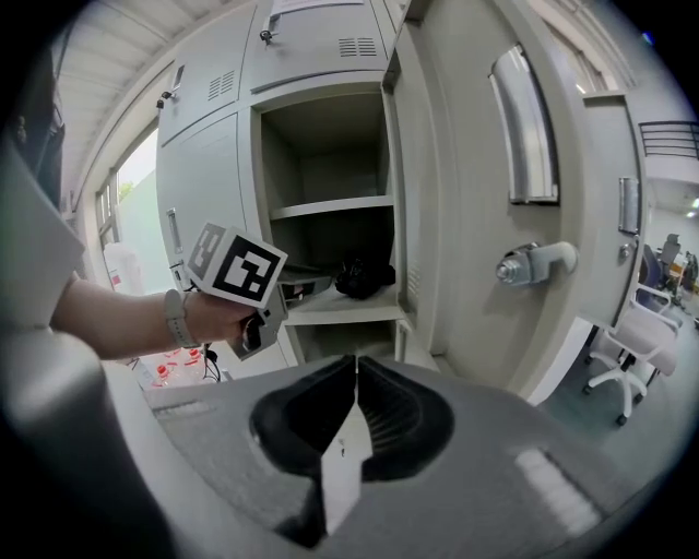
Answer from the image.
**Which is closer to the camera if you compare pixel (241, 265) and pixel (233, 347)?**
Pixel (241, 265).

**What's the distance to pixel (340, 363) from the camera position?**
95 millimetres.

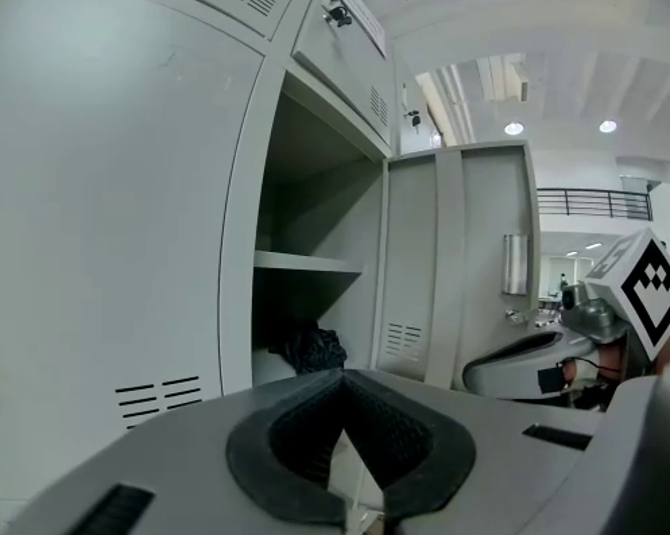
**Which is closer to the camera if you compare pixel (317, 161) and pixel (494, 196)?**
Pixel (494, 196).

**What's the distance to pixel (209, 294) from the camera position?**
146 millimetres.

